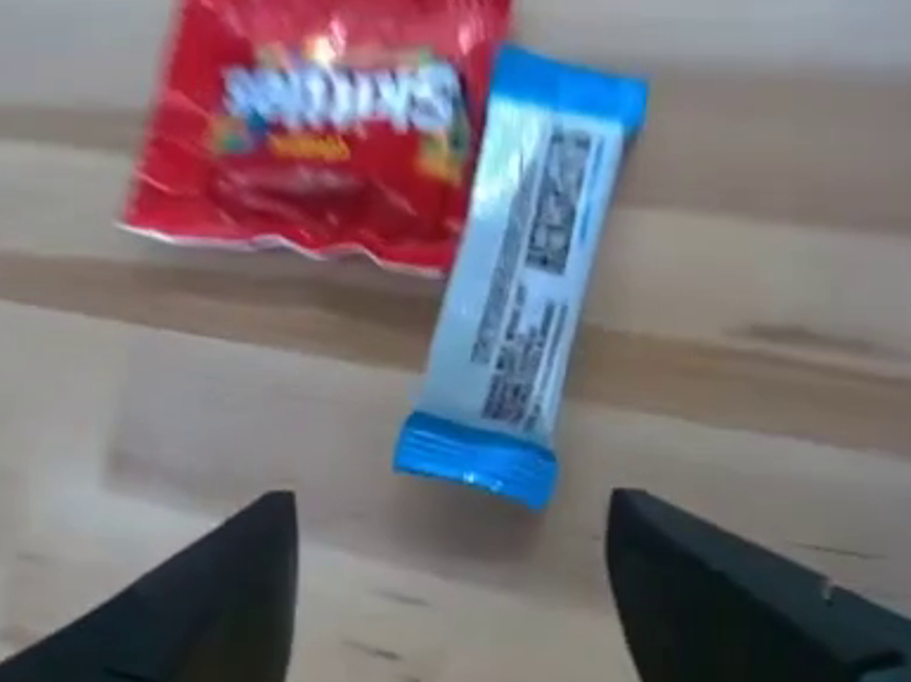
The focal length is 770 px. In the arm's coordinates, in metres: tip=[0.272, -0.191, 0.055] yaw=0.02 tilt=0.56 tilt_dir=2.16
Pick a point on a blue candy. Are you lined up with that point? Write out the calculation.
Blue candy: pixel (521, 273)
Where the gripper would land: (524, 506)
Gap right in the picture ~ 0.002 m
Gap up in the picture ~ 0.048 m
Picture right, in the arm's axes = (cos(yaw), sin(yaw)) = (cos(0.02), sin(0.02)) = (1.000, 0.020)
Picture up, in the arm's axes = (-sin(yaw), cos(yaw)) = (-0.020, 1.000)
Move = gap right * picture right + gap up * picture up = 0.002 * (1.000, 0.020) + 0.048 * (-0.020, 1.000) = (0.001, 0.048) m
Goal = tip + move = (0.272, -0.191) + (0.001, 0.048) = (0.273, -0.143) m
Length of the move = sqrt(0.001**2 + 0.048**2) = 0.048 m
Lined up (within 0.02 m)? 0.048 >= 0.02, so no
